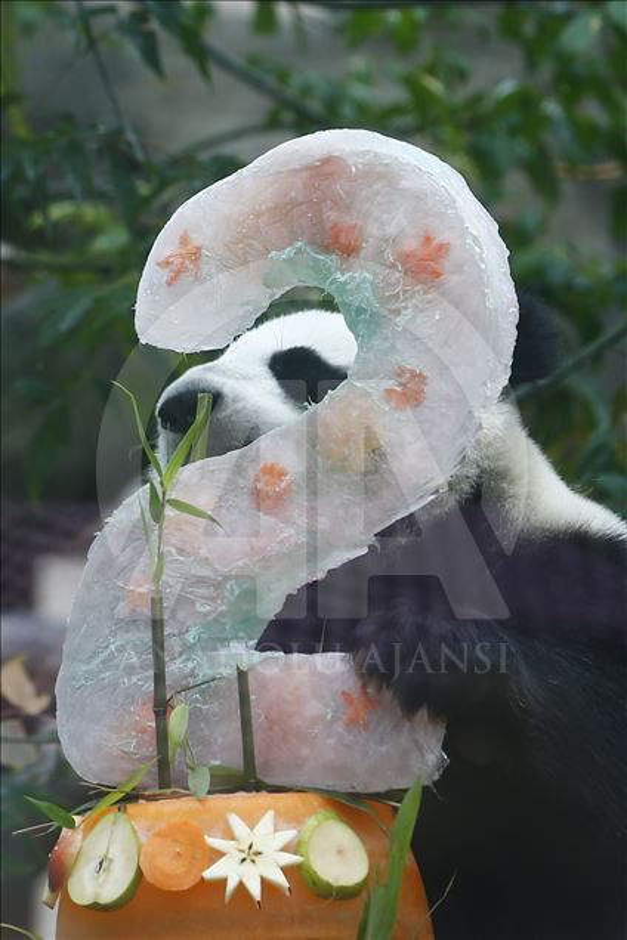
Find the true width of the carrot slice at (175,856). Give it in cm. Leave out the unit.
5.2

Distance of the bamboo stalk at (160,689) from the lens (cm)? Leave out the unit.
156.7

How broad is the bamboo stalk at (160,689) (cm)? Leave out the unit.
0.9

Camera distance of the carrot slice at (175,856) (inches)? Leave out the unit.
60.4

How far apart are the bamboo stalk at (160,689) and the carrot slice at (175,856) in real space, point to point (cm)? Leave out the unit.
12.2

